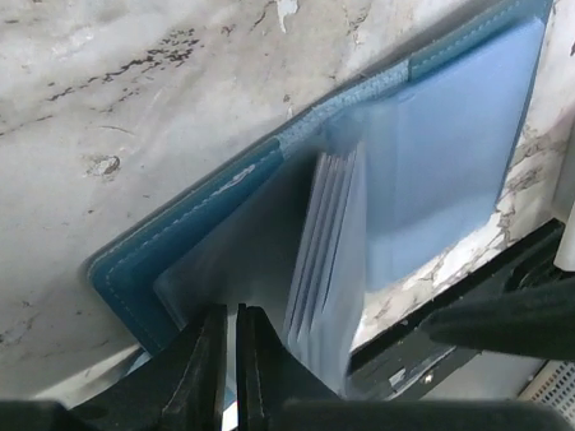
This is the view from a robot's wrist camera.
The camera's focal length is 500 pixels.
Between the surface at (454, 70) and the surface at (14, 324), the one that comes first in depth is the surface at (14, 324).
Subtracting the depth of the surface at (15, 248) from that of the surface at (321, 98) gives 3.9 centimetres.
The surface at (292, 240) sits 15.8 centimetres from the camera.
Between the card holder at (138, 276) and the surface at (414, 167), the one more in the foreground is the card holder at (138, 276).
